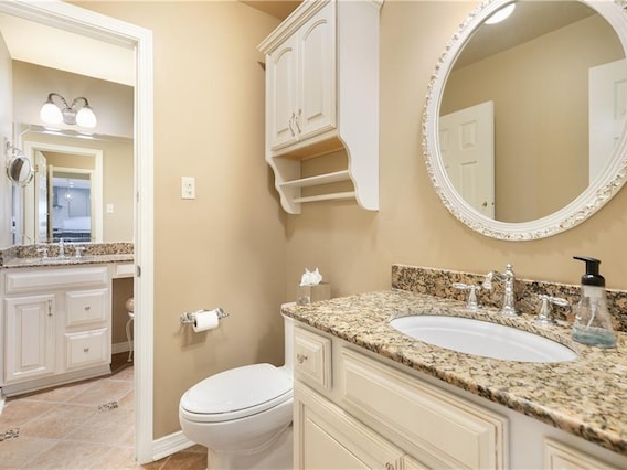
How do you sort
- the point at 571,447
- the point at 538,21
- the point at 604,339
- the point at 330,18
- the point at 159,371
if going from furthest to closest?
the point at 159,371 > the point at 330,18 > the point at 538,21 > the point at 604,339 > the point at 571,447

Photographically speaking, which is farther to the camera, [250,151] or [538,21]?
[250,151]

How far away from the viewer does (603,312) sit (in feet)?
2.39

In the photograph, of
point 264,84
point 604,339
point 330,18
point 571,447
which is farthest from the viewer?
point 264,84

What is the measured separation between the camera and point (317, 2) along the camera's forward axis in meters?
1.42

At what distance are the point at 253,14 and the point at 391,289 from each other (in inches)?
70.7

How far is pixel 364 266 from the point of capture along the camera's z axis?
61.6 inches

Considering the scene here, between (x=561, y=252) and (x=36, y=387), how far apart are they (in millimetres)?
3221

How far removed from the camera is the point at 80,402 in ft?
7.14

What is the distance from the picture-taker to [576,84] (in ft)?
2.98

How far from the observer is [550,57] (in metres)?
0.96

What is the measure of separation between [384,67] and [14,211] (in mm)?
2909

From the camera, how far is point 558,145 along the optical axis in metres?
0.95

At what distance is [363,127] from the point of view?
1436 mm

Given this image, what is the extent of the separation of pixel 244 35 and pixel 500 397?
2.13 m

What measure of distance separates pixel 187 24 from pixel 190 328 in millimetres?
1623

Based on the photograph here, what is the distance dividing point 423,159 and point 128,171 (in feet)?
9.45

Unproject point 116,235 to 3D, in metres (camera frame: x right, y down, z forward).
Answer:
(-1.87, 0.01, 3.08)

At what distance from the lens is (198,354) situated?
1.78 meters

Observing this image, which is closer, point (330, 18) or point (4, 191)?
point (330, 18)

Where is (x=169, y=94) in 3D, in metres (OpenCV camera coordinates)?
(-0.74, -0.73, 1.67)

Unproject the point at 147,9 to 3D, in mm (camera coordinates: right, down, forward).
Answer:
(-828, -1124, 1614)

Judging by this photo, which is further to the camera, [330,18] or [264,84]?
[264,84]
